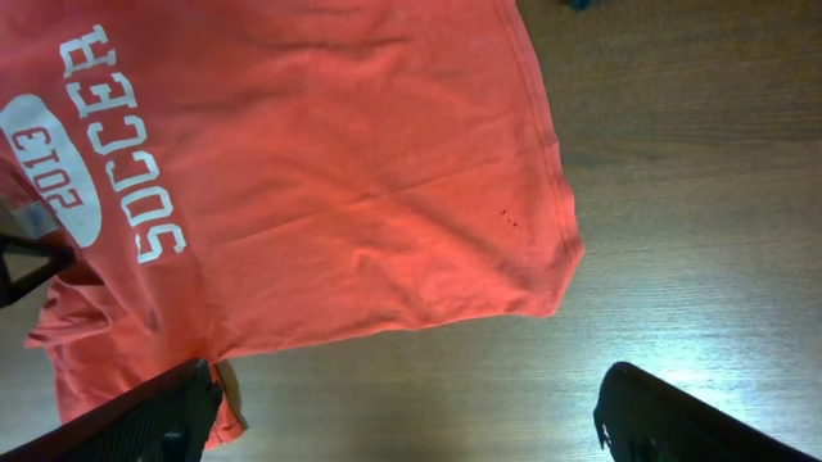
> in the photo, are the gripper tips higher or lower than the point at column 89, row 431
higher
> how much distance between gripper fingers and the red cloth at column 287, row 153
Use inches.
12.4 in
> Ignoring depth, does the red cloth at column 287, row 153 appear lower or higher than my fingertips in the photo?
higher
